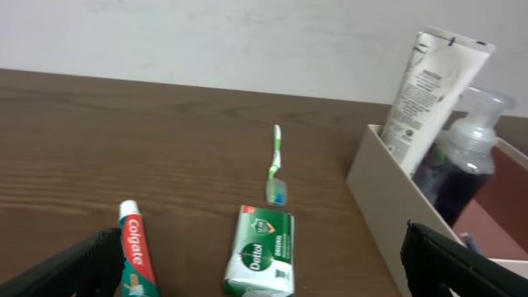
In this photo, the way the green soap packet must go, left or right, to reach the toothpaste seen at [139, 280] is left.
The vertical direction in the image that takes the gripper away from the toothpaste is up.
